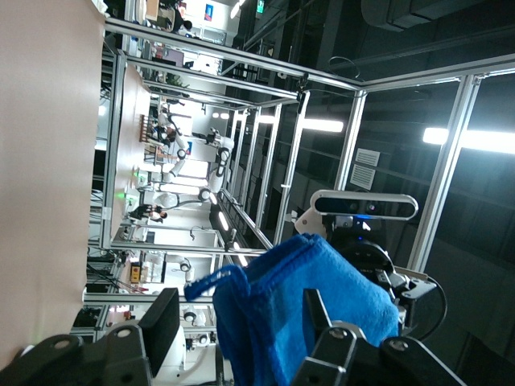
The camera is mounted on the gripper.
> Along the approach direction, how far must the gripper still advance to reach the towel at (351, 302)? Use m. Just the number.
0.031
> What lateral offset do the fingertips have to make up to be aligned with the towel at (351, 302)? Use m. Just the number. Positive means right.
+0.068
